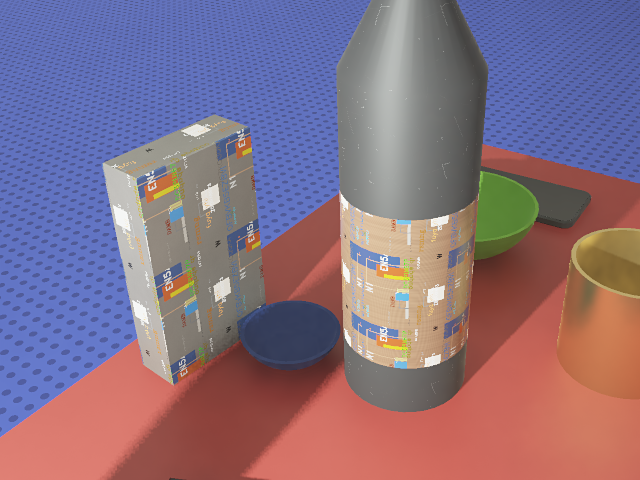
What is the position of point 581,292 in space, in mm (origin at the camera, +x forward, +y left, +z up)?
(541, -177, -35)

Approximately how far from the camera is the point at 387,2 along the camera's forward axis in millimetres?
430

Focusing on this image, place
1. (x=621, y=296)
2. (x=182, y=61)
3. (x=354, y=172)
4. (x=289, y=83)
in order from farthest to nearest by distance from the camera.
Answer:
(x=182, y=61)
(x=289, y=83)
(x=621, y=296)
(x=354, y=172)

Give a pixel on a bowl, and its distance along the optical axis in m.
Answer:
(290,334), 0.623 m

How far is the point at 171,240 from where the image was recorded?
1.747ft

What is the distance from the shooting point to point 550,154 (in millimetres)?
2752

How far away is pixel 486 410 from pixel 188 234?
23.7cm

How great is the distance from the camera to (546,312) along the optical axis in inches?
25.22

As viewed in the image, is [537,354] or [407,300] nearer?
[407,300]

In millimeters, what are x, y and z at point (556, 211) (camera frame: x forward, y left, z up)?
(756, -223, 27)

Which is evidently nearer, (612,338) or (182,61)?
(612,338)

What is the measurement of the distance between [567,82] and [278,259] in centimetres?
285.9

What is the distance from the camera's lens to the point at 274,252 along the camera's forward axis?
729 mm

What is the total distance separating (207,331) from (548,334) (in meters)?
0.261

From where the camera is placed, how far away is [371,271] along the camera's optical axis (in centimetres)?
49.9

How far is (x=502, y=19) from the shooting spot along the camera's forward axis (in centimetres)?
402.1

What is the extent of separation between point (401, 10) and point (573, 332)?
0.267 metres

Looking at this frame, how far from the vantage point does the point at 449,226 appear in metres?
0.478
